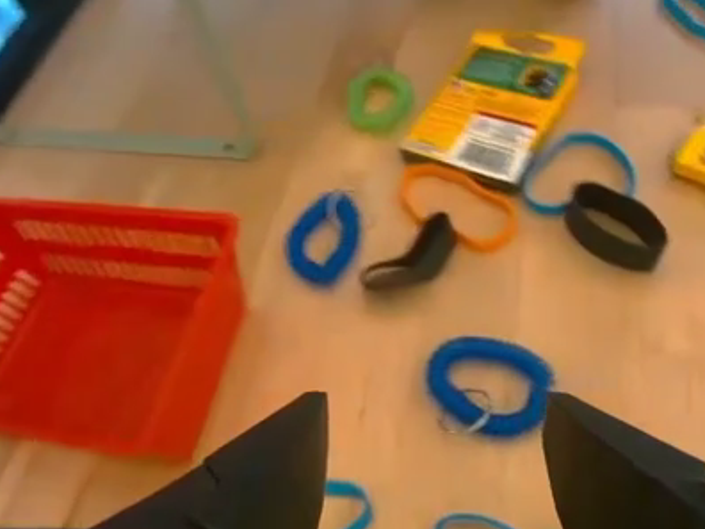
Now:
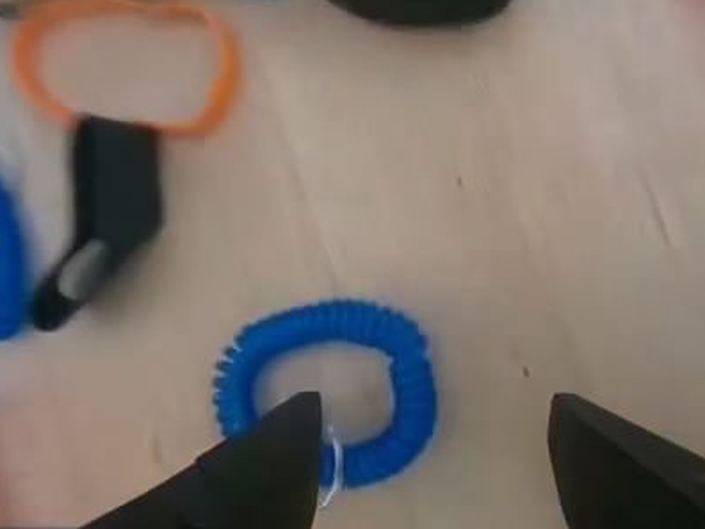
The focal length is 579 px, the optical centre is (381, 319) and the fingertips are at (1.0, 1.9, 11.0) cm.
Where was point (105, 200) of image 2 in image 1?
[432, 249]
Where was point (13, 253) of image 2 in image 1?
[348, 250]
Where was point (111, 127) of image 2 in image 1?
[449, 223]
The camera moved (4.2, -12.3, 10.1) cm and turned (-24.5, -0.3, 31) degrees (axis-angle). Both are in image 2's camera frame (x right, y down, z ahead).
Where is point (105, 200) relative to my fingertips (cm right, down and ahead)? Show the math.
Match in image 1: (432, 249)
Lens distortion: small
With the camera's turn undone = (432, 249) rotated by (24.5, 0.3, -31) degrees = (319, -42)
Parallax in y = -42 - 200 = -242 px
Pixels from centre = -42 - 319 = -361 px
Depth = (focal length * move down - pixels from centre * move ahead) / parallax = (579 * (-12.3) - (-361) * 10.1) / (-242) = (-7121.7 - (-3646.1)) / (-242) = -3475.6 / (-242) = 14.4 cm
Right of the camera = (x - centre x) * depth / focal length = (105 - 381) * 14.4 / 579 = -6.9 cm
Down from the camera = (y - centre y) * depth / focal length = (200 - 319) * 14.4 / 579 = -3.0 cm
Offset = (right, down, depth) - fingertips = (-6.9, -3.0, 14.4) - (1.0, 1.9, 11.0) = (-7.9, -4.9, 3.4) cm
Is that point where the fingertips would close? no
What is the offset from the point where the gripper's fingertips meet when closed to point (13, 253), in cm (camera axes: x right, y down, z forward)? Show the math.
Match in image 1: (348, 250)
Lens distortion: small
With the camera's turn undone = (348, 250) rotated by (24.5, 0.3, -31) degrees = (238, 14)
Parallax in y = 14 - 253 = -239 px
Pixels from centre = 14 - 319 = -305 px
Depth = (focal length * move down - pixels from centre * move ahead) / parallax = (579 * (-12.3) - (-305) * 10.1) / (-239) = (-7121.7 - (-3080.5)) / (-239) = -4041.2 / (-239) = 16.9 cm
Right of the camera: about -10.9 cm
Down from the camera: about -1.9 cm
Offset = (right, down, depth) - fingertips = (-10.9, -1.9, 16.9) - (1.0, 1.9, 11.0) = (-11.9, -3.8, 5.9) cm
Is that point where the fingertips would close? no
